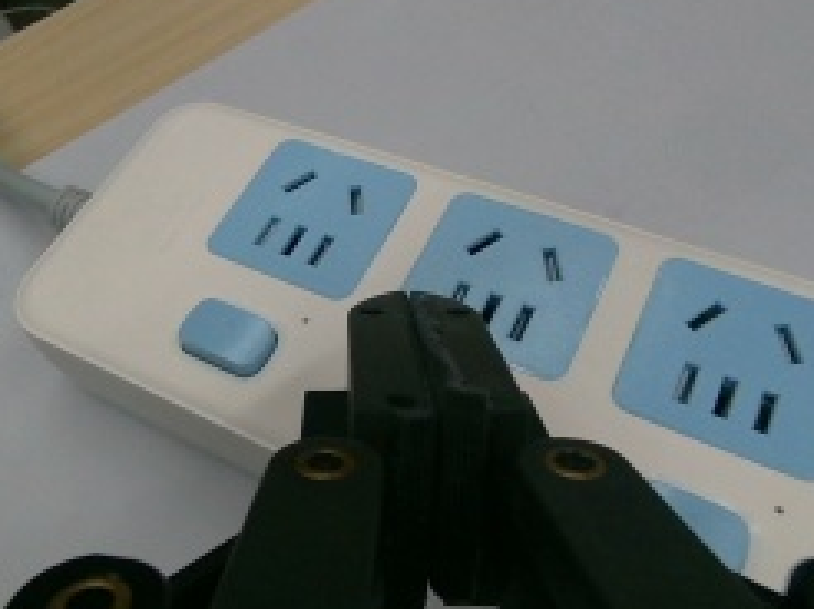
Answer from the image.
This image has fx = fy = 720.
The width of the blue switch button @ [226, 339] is 12 millimeters.
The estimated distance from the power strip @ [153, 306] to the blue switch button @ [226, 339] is 20 millimeters.
